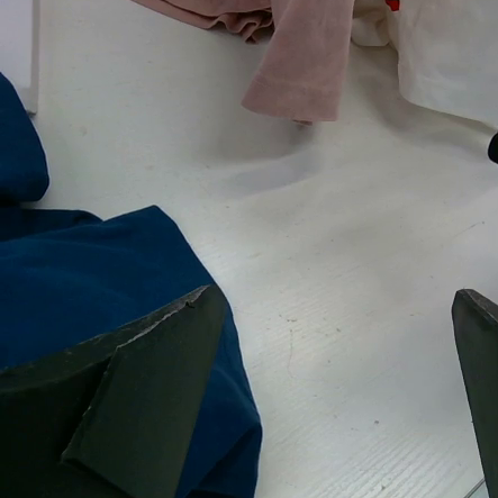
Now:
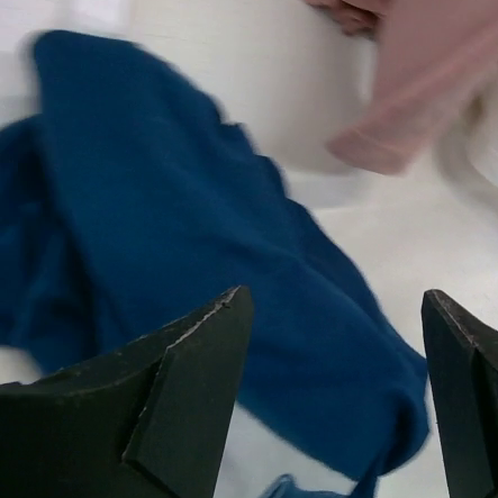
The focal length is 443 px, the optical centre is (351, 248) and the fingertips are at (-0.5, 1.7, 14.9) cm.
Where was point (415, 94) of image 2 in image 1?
[290, 8]
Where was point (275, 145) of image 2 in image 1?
[213, 150]
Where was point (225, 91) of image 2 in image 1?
[150, 117]
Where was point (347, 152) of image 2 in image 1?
[266, 103]
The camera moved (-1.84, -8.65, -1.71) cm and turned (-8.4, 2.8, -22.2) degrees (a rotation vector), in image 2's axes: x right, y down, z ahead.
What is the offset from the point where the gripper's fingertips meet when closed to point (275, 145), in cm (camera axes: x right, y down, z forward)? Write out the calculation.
Same point in image 1: (213, 150)
Lens distortion: small
With the camera's turn undone = (213, 150) rotated by (8.4, -2.8, 22.2) degrees = (245, 25)
Shift in y = 25 − 145 = -120 px
Pixels from centre = 25 − 248 = -223 px
Depth = (focal length × move down − pixels from centre × move ahead) ÷ shift = (443 × (-8.65) − (-223) × (-1.71)) ÷ (-120) = (-3831.95 − 381.33) ÷ (-120) = -4213.28 ÷ (-120) = 35.1 cm
Right of the camera = (x − centre x) × depth ÷ focal length = (275 − 351) × 35.1 ÷ 443 = -6.0 cm
Down from the camera = (y − centre y) × depth ÷ focal length = (145 − 248) × 35.1 ÷ 443 = -8.2 cm
Offset = (right, down, depth) − fingertips = (-6.0, -8.2, 35.1) − (-0.5, 1.7, 14.9) = (-5.5, -9.9, 20.2) cm
Between the fingers? no
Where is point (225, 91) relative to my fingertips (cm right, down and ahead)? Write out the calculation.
Same point in image 1: (150, 117)
Lens distortion: small
With the camera's turn undone = (150, 117) rotated by (8.4, -2.8, 22.2) degrees = (193, -39)
Shift in y = -39 − 91 = -130 px
Pixels from centre = -39 − 248 = -287 px
Depth = (focal length × move down − pixels from centre × move ahead) ÷ shift = (443 × (-8.65) − (-287) × (-1.71)) ÷ (-130) = (-3831.95 − 490.77) ÷ (-130) = -4322.72 ÷ (-130) = 33.3 cm
Right of the camera = (x − centre x) × depth ÷ focal length = (225 − 351) × 33.3 ÷ 443 = -9.5 cm
Down from the camera = (y − centre y) × depth ÷ focal length = (91 − 248) × 33.3 ÷ 443 = -11.8 cm
Offset = (right, down, depth) − fingertips = (-9.5, -11.8, 33.3) − (-0.5, 1.7, 14.9) = (-9.0, -13.5, 18.4) cm
Between the fingers? no
